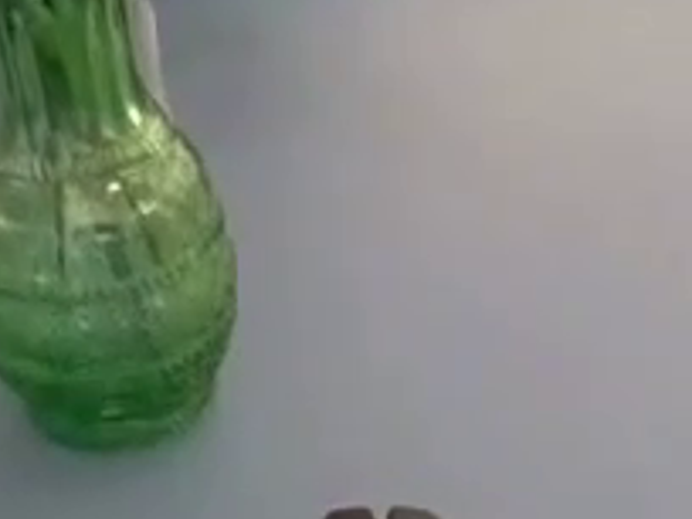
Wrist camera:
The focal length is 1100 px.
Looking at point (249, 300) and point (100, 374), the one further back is point (249, 300).
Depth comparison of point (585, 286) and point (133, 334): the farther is point (585, 286).
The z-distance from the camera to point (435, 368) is 33.2 centimeters.
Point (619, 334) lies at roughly 34.3 centimeters from the camera.
